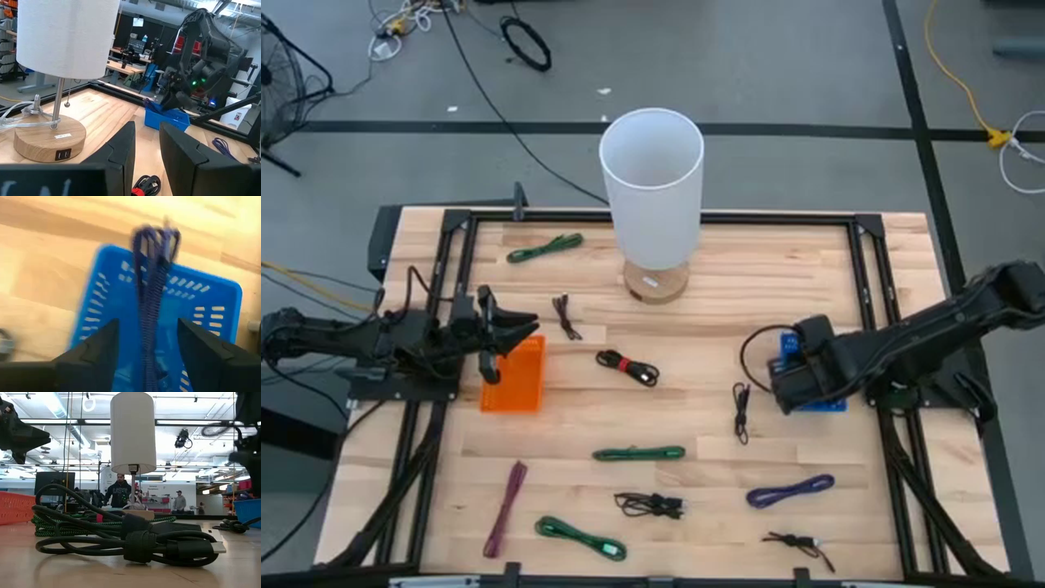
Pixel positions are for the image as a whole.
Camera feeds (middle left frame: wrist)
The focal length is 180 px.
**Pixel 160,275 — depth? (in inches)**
Close to 4.7 in.

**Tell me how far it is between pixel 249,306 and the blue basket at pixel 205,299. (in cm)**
Straight line: 7.3 cm.

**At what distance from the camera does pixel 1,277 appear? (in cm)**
I'd say 16.9 cm.

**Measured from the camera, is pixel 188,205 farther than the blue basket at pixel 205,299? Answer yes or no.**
yes

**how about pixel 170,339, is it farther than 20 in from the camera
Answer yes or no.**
no

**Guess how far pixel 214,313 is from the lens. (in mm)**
152 mm, roughly.

